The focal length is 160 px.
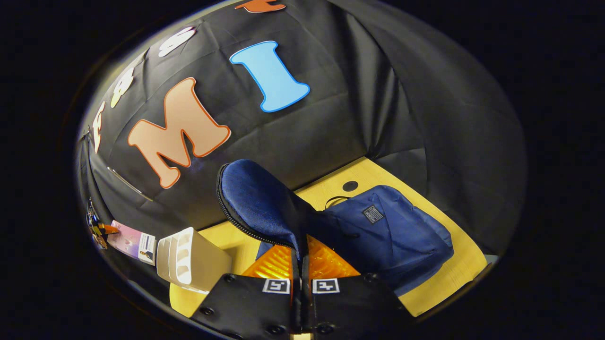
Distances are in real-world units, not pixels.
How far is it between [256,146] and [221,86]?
0.780 ft

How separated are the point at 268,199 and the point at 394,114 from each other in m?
0.585

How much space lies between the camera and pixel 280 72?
330mm

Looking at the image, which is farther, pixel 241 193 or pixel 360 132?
pixel 360 132

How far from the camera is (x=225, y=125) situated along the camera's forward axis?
36.7cm

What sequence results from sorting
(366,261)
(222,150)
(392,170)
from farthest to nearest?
(392,170)
(222,150)
(366,261)

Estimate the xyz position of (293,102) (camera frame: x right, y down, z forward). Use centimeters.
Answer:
(-2.5, -23.0, 38.4)

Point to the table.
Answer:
(453, 274)

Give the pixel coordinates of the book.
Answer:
(134, 241)

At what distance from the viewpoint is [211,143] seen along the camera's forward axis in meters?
0.377

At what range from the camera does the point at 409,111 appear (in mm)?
439

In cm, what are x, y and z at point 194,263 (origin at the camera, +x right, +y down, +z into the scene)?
(-26.5, 24.7, 23.1)

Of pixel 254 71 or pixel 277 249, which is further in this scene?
pixel 254 71

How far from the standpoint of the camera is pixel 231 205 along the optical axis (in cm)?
9.8

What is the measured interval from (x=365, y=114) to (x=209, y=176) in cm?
58.2

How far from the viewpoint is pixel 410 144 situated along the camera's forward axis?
0.509 m

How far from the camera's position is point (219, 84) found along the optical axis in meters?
0.304

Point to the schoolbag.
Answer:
[392, 236]

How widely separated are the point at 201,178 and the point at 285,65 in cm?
47.8

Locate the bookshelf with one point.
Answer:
(189, 259)

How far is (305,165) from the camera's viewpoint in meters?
0.508
